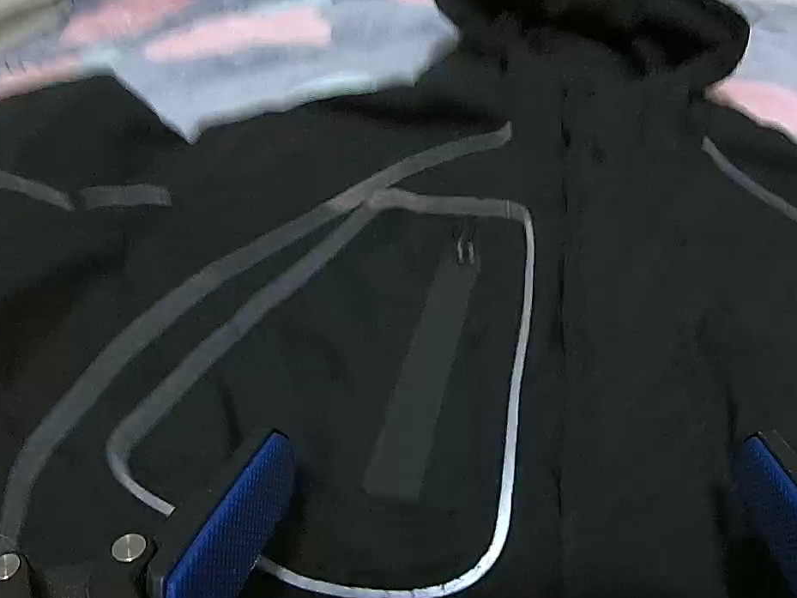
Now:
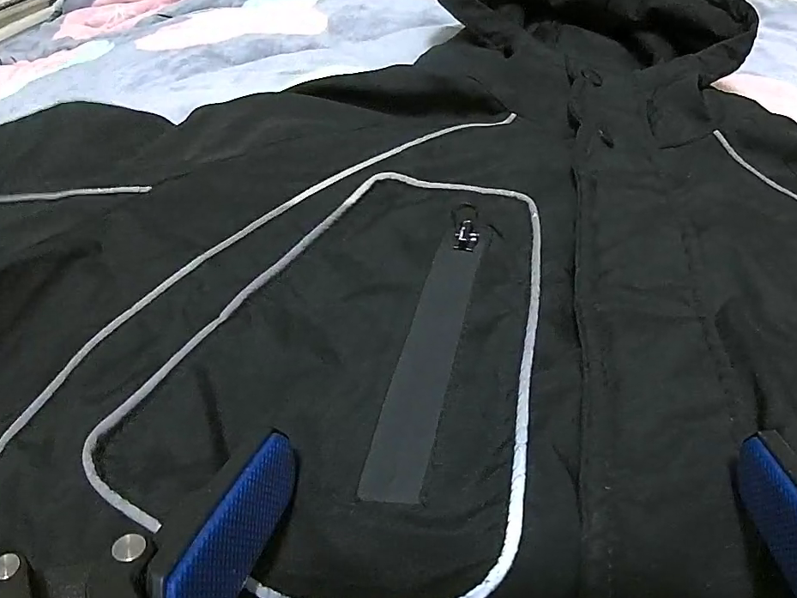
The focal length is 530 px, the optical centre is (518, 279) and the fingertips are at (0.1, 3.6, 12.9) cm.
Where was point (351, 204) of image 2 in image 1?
[356, 218]
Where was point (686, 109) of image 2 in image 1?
[676, 120]
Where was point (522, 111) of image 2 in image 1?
[518, 124]
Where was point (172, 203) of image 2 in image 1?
[189, 221]
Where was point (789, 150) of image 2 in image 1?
[776, 159]
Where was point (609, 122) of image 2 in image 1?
[601, 135]
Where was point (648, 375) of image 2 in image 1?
[628, 384]
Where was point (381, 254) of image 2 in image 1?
[384, 266]
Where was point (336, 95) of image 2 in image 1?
[342, 112]
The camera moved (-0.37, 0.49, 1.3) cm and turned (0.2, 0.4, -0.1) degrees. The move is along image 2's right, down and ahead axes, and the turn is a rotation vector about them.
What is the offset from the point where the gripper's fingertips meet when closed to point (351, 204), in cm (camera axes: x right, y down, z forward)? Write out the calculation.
In image 1: (356, 218)
Lens distortion: too large to triangulate
Depth ≈ 19.5 cm
Right of the camera ≈ -6.4 cm
Down from the camera ≈ -2.9 cm
Offset = (right, down, depth) − fingertips = (-6.4, -2.9, 19.5) − (0.1, 3.6, 12.9) = (-6.5, -6.5, 6.6) cm
Between the fingers? no
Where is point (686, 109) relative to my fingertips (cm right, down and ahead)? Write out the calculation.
In image 1: (676, 120)
Lens distortion: too large to triangulate
Depth ≈ 29.5 cm
Right of the camera ≈ 10.1 cm
Down from the camera ≈ -10.2 cm
Offset = (right, down, depth) − fingertips = (10.1, -10.2, 29.5) − (0.1, 3.6, 12.9) = (10.0, -13.8, 16.6) cm
Between the fingers? no
